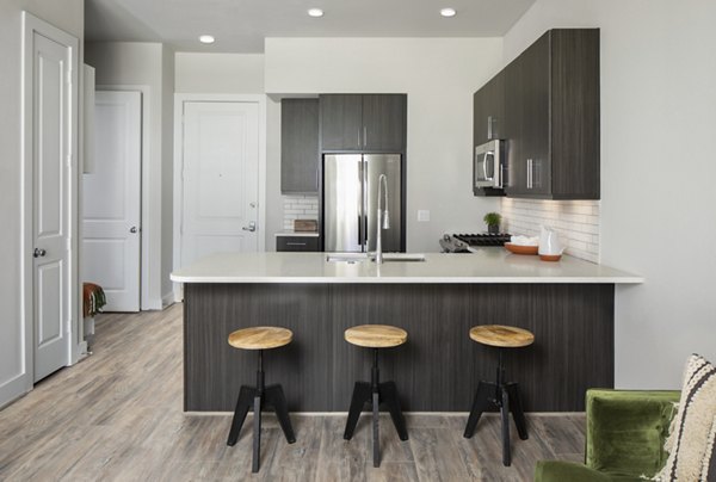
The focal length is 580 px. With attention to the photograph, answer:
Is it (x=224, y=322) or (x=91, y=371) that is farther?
(x=91, y=371)

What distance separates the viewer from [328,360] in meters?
3.43

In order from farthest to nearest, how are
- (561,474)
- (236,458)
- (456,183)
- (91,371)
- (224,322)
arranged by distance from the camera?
(456,183)
(91,371)
(224,322)
(236,458)
(561,474)

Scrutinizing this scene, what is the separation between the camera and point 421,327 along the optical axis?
3434 mm

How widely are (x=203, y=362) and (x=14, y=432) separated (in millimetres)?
1047

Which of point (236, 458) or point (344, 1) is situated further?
point (344, 1)

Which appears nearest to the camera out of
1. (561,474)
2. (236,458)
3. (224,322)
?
(561,474)

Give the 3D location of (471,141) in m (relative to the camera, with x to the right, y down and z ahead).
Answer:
(1.16, -1.02, 5.87)

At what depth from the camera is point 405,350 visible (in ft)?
11.3

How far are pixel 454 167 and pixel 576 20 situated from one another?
217 centimetres

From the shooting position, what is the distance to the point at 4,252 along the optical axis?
11.6 ft

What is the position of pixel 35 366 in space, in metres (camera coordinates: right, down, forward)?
(-2.18, 0.85, 3.89)

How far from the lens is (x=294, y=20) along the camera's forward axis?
5289 mm

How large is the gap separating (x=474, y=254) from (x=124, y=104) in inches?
166

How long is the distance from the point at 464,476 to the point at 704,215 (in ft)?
5.19

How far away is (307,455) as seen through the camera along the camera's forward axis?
9.51 feet

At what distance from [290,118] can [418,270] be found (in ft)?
11.0

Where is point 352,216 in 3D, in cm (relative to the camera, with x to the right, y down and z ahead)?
(-5, -24, 566)

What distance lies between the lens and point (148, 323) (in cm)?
582

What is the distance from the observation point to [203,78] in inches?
263

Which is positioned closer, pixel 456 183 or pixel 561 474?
pixel 561 474

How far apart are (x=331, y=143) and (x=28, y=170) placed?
2.76 meters

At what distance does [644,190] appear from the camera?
304cm
